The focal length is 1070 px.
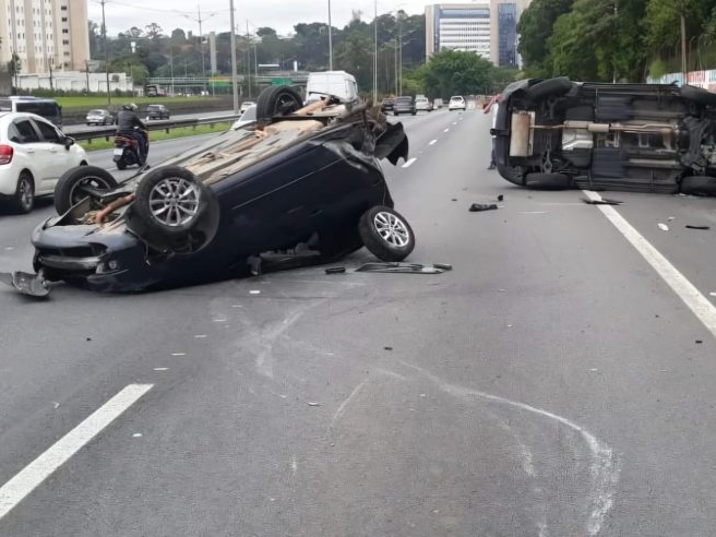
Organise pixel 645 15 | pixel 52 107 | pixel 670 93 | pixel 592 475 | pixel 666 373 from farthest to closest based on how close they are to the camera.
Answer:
pixel 645 15 → pixel 52 107 → pixel 670 93 → pixel 666 373 → pixel 592 475

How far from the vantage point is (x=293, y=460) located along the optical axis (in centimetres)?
530

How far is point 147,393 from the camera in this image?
21.3 ft

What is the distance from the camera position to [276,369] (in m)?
7.05

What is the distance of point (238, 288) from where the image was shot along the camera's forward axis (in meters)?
9.89

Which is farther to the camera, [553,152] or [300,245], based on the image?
[553,152]

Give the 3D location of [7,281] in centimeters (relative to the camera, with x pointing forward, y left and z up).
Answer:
(982, 321, -11)

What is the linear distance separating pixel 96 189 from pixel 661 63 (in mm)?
58649

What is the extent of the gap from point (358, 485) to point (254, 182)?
525cm

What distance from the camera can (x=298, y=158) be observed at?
10.2 meters

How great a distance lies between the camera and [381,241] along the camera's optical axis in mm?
10772

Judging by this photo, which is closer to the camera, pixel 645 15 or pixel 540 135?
pixel 540 135

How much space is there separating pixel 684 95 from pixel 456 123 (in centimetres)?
3896

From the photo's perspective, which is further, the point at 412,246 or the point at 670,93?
the point at 670,93

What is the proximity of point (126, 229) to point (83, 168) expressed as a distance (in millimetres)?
2441

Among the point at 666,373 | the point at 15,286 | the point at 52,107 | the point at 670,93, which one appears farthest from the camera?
the point at 52,107

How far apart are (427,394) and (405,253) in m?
4.69

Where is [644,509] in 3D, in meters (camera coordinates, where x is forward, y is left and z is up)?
(4.68, -1.25, -1.05)

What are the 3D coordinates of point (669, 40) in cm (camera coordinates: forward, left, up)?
(6093, -1773, 1295)

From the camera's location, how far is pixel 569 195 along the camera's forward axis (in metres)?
18.4

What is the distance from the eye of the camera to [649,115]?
59.7 feet

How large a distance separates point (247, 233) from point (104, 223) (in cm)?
129

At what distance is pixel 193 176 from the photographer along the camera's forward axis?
31.0ft
